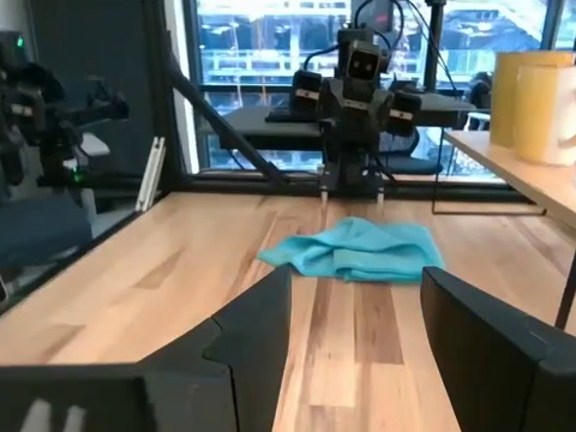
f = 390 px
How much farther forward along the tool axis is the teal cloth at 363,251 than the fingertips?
~36.6 centimeters

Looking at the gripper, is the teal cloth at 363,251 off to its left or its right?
Right

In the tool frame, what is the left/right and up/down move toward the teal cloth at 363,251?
Right by 3.9 centimeters / down by 16.7 centimeters

